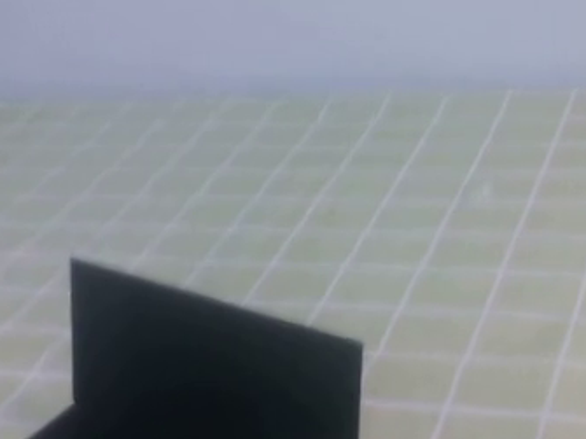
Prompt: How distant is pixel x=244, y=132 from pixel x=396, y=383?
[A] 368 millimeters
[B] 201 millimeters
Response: A

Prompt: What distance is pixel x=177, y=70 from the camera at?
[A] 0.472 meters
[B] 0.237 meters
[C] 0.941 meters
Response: C

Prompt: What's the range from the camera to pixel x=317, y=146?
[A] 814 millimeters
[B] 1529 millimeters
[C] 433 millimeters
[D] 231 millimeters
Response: A

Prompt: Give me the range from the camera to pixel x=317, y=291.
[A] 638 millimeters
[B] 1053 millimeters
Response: A

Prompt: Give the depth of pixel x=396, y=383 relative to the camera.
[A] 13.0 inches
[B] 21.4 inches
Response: B

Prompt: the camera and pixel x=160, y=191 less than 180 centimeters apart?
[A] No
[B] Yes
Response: B

